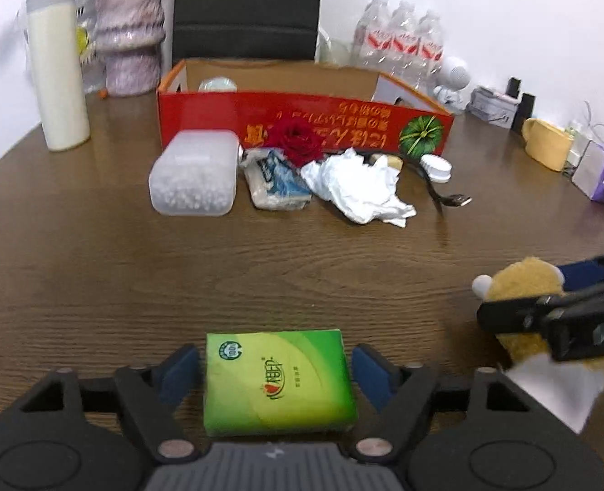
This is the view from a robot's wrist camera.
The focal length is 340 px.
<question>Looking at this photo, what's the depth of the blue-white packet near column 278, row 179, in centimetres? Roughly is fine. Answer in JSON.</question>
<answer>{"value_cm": 27}</answer>
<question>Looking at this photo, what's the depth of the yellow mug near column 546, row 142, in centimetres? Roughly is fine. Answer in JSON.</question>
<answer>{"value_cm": 51}</answer>
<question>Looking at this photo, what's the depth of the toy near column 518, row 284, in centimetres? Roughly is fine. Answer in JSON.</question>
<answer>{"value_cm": 17}</answer>
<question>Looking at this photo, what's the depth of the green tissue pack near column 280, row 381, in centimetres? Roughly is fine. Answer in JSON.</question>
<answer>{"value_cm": 13}</answer>
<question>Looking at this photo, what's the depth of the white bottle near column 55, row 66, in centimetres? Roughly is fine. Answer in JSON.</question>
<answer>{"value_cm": 27}</answer>
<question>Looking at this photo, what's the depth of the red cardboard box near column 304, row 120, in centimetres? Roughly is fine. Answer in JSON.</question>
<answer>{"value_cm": 31}</answer>
